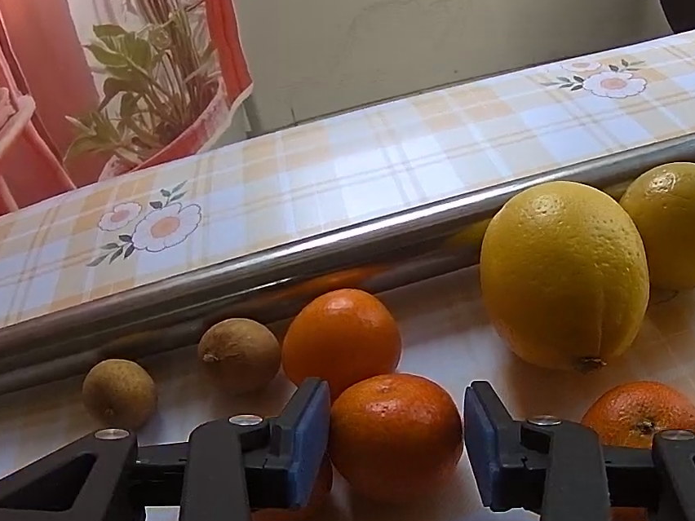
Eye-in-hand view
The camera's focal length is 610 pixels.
Query: To push the small brown fruit near (236,351) off the farther of the photo's left and right edges, which side of it do I poke, left or right?
Result: left
Query: To get the small brown fruit near (236,351) out of the picture by the longest sideways route, do I slide it right or left?
Result: right
